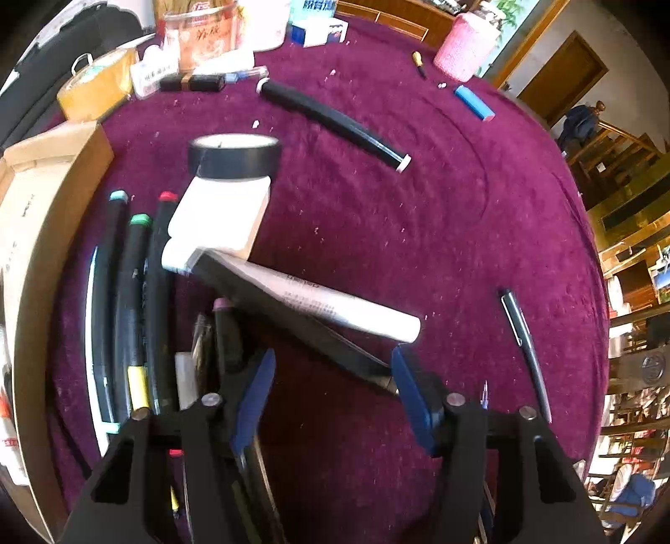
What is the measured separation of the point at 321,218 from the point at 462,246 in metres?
0.112

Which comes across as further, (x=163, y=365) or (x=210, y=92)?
(x=210, y=92)

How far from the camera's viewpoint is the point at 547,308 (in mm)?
193

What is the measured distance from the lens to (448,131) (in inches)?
9.33

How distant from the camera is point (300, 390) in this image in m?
0.124

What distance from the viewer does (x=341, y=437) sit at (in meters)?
0.121

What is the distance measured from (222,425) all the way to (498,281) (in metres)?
0.212

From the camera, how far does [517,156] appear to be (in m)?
0.276

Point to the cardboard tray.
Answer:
(37, 234)

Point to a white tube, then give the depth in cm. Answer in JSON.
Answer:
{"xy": [335, 305], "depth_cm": 12.8}

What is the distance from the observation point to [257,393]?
3.33 inches

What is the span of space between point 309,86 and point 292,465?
1.020ft

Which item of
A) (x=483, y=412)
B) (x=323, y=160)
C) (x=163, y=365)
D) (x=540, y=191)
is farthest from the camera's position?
(x=540, y=191)

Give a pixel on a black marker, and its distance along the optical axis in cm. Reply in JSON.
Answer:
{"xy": [292, 322], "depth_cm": 11.1}

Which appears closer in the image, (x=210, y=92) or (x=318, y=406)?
(x=318, y=406)

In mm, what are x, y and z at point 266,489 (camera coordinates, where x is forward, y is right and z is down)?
(85, -30, 94)

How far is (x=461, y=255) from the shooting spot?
17.9cm

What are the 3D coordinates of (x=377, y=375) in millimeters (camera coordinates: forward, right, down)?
(119, 21, 46)

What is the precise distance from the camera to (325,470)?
112 millimetres

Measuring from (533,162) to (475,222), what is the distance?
0.874ft
